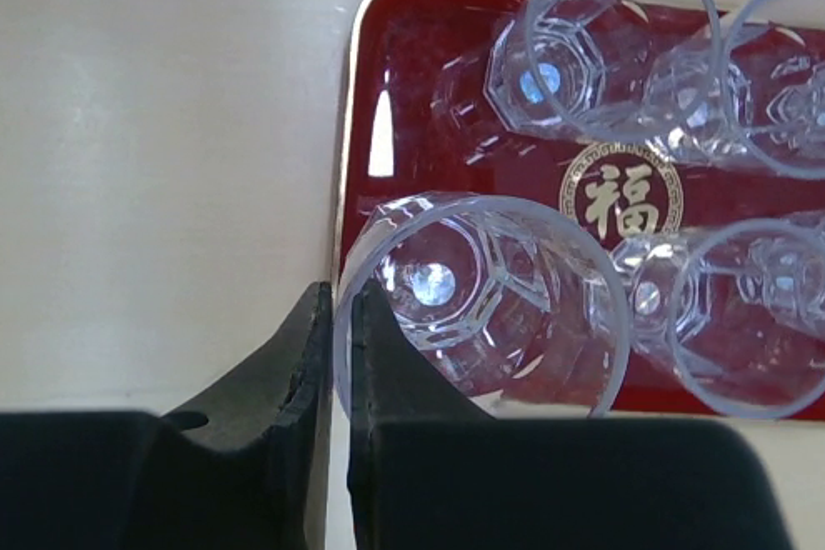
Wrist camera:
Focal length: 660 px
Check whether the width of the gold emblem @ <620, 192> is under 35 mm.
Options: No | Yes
No
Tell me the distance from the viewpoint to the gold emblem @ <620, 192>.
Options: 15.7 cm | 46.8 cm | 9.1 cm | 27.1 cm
27.1 cm
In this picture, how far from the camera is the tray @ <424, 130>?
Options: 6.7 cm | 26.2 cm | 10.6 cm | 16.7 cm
26.2 cm
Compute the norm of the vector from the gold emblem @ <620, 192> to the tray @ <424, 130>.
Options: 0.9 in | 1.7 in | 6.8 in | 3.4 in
3.4 in
